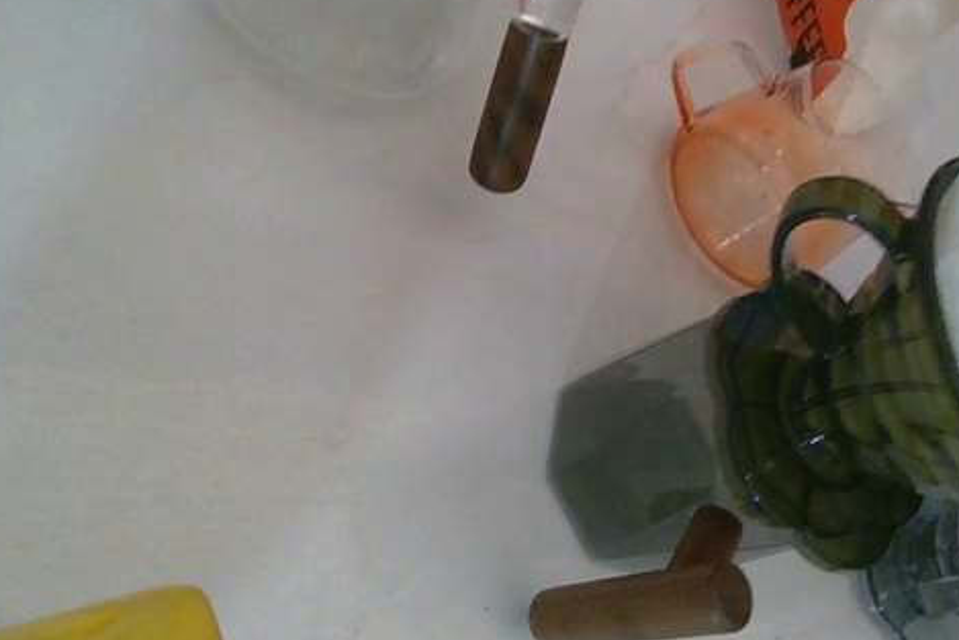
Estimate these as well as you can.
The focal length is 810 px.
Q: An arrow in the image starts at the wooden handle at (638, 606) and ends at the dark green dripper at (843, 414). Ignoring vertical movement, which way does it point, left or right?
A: right
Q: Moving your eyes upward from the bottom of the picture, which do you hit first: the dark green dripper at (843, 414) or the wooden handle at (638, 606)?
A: the wooden handle
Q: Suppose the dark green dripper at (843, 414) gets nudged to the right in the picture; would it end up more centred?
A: no
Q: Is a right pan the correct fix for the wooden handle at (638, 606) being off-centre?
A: yes
